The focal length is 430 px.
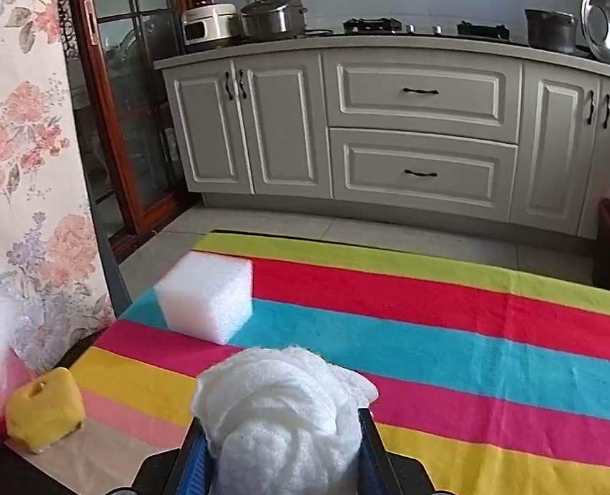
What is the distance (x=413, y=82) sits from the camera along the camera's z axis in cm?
145.0

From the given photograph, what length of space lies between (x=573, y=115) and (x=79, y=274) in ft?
5.11

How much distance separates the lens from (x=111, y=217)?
201.8 cm

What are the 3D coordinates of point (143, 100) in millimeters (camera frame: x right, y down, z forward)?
(-809, -790, 2003)

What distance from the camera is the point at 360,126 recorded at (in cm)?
161.5

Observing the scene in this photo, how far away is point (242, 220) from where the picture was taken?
6.494ft

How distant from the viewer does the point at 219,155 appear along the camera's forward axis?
1.92m

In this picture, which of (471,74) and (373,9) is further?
(373,9)

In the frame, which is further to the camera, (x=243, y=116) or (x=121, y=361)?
(x=243, y=116)

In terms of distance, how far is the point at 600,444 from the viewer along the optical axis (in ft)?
0.73

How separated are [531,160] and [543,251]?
39.7cm

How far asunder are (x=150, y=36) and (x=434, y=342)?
219.3 cm

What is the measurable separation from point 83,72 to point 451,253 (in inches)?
68.54

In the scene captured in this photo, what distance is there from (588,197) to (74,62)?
218.6 cm

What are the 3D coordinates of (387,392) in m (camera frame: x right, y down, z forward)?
(0.061, 0.103, 0.289)

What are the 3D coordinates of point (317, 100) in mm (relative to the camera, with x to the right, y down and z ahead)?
(54, -589, 1623)

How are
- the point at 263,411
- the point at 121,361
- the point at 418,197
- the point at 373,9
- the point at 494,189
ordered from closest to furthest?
the point at 263,411, the point at 121,361, the point at 494,189, the point at 418,197, the point at 373,9

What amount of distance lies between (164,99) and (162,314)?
2020 mm

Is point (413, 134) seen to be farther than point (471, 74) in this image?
Yes

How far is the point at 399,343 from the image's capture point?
33.2 cm

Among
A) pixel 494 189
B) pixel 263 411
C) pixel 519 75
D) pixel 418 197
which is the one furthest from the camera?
pixel 418 197

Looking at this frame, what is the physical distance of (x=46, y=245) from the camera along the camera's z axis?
57.9cm

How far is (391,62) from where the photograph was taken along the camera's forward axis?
1442 mm
